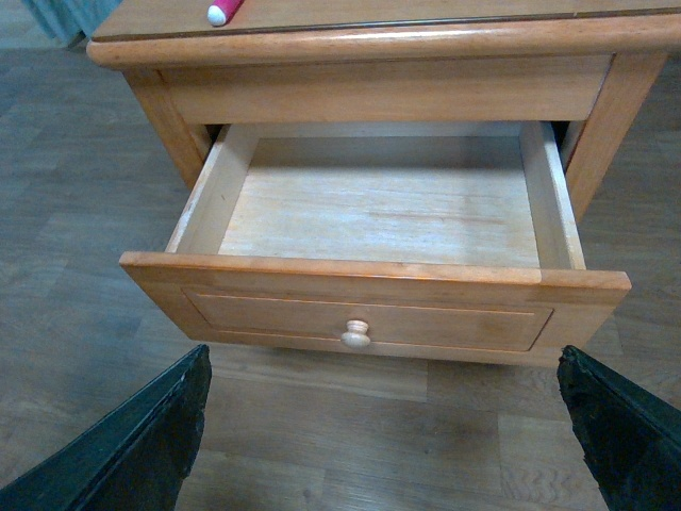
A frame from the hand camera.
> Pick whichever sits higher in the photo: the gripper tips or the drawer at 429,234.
the drawer at 429,234
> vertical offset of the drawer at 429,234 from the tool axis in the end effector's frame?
13 centimeters down
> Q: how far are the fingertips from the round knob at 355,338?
24 centimeters
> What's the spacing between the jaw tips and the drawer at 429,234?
35 centimeters
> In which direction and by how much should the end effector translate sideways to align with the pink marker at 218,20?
11 centimeters left
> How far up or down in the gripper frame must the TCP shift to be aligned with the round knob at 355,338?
15 centimeters down
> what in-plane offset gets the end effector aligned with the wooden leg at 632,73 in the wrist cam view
21 centimeters right / 3 centimeters up
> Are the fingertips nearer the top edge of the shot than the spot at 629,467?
yes
